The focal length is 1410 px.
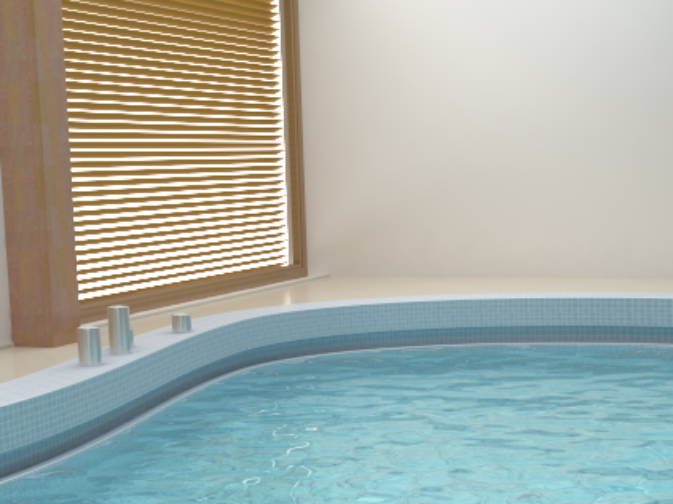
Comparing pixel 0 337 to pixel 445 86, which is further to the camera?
pixel 445 86

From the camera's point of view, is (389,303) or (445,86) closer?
(389,303)

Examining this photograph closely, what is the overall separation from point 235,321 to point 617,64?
481 cm

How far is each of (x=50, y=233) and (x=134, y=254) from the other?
7.77 ft

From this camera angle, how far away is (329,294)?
11.6m

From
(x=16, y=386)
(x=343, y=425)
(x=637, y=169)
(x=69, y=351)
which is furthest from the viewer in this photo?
(x=637, y=169)

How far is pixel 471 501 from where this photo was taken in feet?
18.1

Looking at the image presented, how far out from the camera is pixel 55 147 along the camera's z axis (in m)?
8.73

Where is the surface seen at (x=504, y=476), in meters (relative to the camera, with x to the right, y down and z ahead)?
(0.71, 0.95, 5.93)

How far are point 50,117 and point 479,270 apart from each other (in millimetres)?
5178

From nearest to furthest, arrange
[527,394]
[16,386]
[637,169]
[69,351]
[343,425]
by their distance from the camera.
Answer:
[16,386] < [343,425] < [527,394] < [69,351] < [637,169]

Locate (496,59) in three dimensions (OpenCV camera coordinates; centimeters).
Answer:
(142, -169, 1260)

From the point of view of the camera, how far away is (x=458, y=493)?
5.65 m

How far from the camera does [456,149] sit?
12.8 metres

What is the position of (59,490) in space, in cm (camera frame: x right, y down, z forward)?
(-116, 100, 597)

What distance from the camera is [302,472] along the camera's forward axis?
6.14 metres

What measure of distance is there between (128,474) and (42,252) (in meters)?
2.75

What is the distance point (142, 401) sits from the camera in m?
7.86

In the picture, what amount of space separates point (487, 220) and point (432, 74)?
1.40 m

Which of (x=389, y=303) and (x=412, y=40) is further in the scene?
(x=412, y=40)

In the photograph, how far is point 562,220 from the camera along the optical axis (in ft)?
40.9

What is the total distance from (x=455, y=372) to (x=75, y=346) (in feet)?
7.69

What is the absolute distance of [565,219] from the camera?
12.5 m
